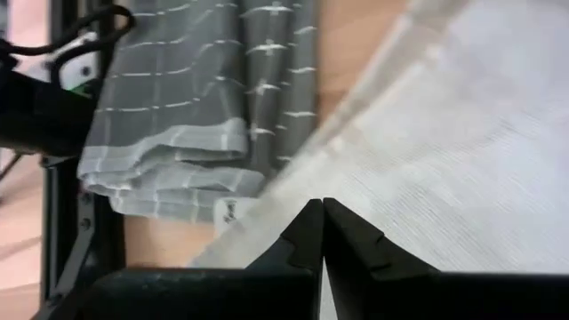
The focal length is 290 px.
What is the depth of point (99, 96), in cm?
25.5
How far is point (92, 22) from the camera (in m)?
0.267
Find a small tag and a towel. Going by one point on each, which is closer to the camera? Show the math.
Small tag: at (232, 208), depth ≈ 18.8 cm
Towel: at (445, 158), depth ≈ 16.6 cm
Compare the depths: 16.6 < 18.8
Closer to the camera: towel
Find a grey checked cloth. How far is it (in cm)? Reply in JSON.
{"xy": [204, 123], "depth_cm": 18.7}
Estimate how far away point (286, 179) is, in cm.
18.5
